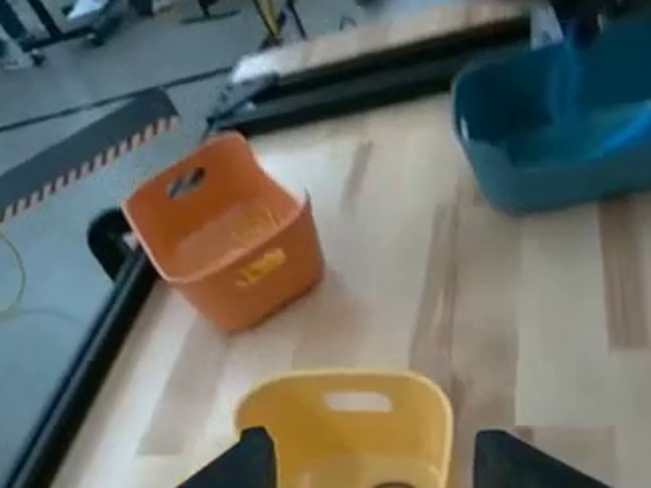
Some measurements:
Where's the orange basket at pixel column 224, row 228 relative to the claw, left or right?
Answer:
left
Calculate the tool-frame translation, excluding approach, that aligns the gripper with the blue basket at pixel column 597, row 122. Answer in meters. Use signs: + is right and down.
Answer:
(0.173, -0.046)
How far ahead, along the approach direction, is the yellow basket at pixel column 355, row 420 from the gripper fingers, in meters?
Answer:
0.180
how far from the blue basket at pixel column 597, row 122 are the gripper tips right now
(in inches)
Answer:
15.7
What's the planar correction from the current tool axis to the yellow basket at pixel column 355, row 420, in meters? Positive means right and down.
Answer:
(0.007, 0.084)
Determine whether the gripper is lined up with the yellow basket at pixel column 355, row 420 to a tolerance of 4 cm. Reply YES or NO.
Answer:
NO
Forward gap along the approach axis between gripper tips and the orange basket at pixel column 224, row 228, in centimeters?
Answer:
41.0
